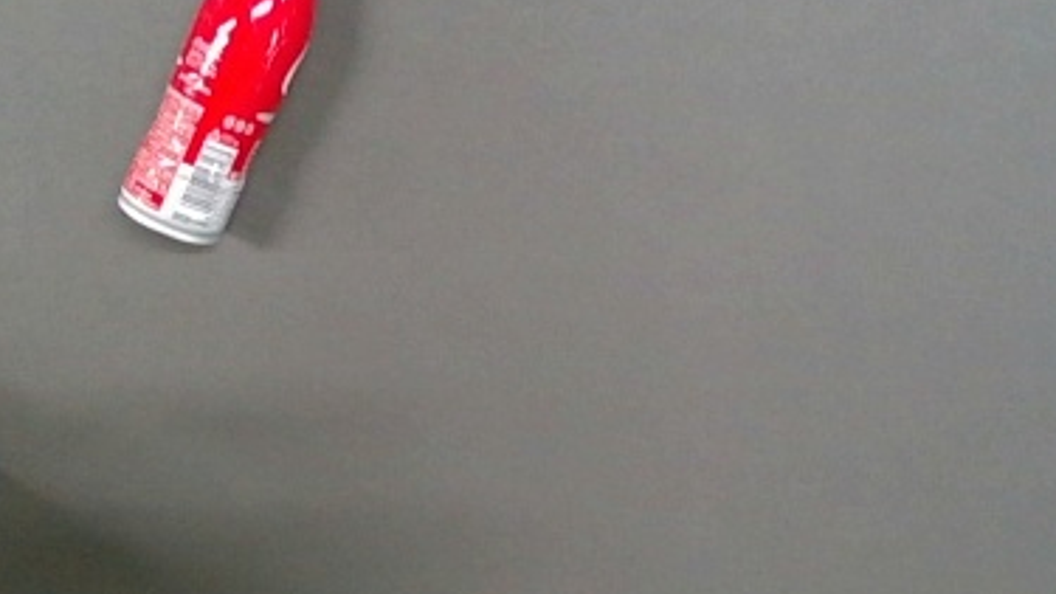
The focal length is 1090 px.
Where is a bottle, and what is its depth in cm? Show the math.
Location: (246, 40)
Opposite edges: (191, 26), (294, 72)
Apparent size = √((294 − 191)² + (72 − 26)²) = 113 px
Actual size ≈ 5.1 cm
Depth = focal length × actual size / apparent size = 1090 × 5.1 / 113 = 49.2 cm
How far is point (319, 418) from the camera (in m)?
0.583
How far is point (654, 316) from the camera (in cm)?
57.1
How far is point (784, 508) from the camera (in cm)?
59.4
